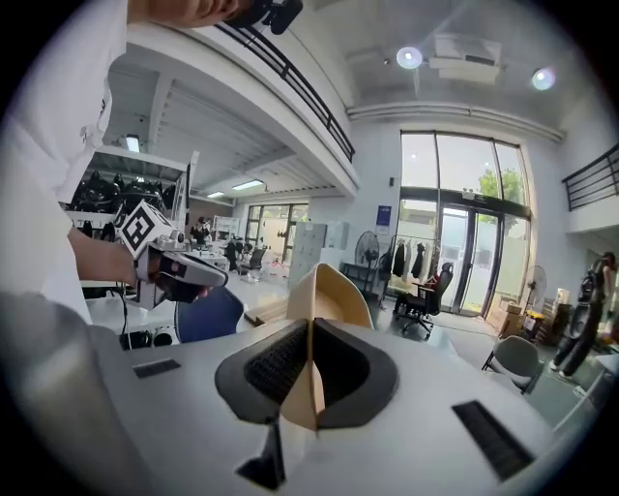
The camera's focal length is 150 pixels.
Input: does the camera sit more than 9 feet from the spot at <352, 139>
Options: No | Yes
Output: Yes
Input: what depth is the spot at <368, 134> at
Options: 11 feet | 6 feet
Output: 11 feet
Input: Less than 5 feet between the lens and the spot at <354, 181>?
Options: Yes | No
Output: No
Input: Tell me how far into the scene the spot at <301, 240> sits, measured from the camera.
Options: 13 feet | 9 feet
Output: 13 feet
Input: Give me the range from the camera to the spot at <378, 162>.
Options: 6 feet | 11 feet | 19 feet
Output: 11 feet
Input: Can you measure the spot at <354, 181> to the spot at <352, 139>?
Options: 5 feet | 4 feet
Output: 5 feet
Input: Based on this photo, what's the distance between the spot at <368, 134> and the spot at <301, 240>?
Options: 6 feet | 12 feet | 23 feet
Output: 12 feet
